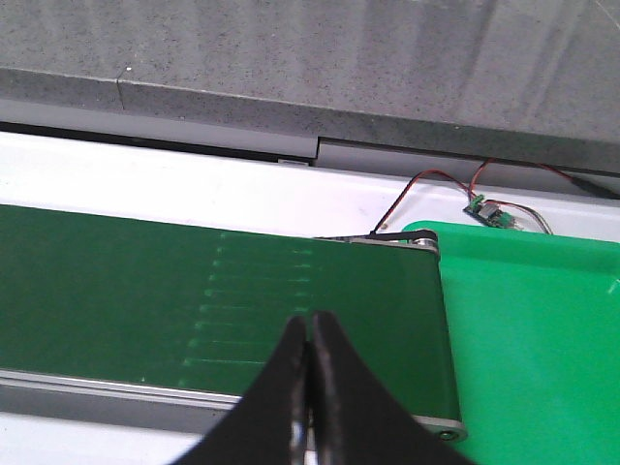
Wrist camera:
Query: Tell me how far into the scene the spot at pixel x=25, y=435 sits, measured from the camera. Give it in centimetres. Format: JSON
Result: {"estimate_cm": 34.7}
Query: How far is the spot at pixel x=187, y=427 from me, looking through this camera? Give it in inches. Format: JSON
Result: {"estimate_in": 13.7}
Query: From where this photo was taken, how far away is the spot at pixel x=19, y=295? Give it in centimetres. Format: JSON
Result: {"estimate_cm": 35.1}
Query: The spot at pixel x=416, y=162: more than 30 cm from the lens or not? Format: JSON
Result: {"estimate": true}
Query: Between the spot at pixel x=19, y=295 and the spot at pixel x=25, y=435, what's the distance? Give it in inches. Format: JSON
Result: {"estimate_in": 4.0}
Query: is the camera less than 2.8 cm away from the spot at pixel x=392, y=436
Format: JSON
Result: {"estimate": false}
